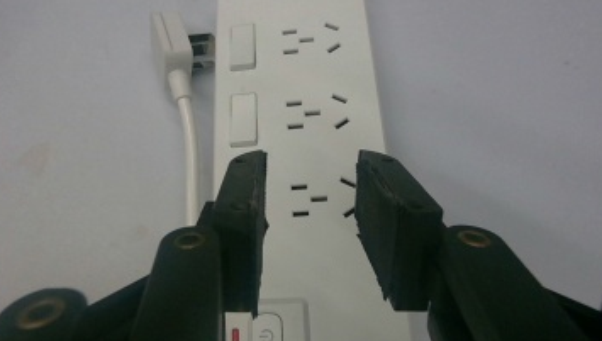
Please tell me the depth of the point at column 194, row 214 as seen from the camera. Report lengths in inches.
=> Roughly 7.2 in from the viewpoint.
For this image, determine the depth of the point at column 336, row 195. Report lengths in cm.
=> About 17.5 cm.
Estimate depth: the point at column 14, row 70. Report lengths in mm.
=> I'd estimate 239 mm.
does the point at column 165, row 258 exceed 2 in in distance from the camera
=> Yes
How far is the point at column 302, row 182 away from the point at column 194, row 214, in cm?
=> About 5.7 cm apart.
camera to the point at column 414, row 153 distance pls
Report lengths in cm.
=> 20.2 cm.
